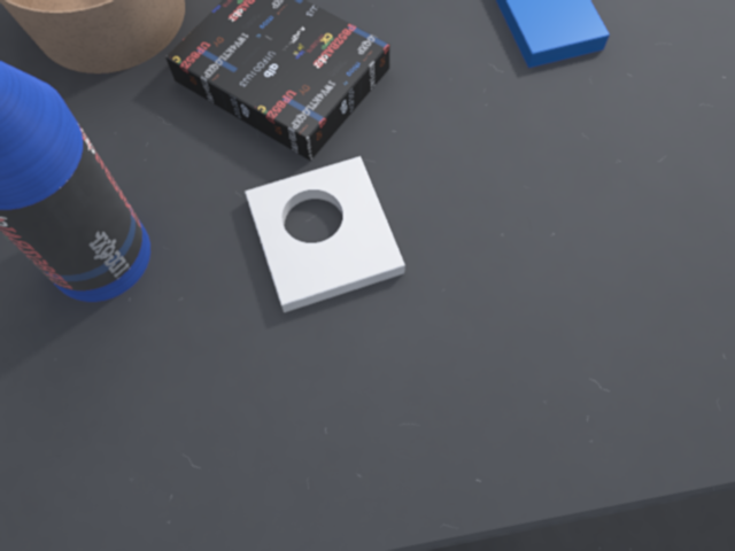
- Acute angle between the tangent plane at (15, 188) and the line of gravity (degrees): 1
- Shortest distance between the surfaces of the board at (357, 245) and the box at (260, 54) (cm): 1.2
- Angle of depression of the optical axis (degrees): 66
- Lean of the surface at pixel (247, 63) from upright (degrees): 90
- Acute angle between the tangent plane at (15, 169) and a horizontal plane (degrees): 66
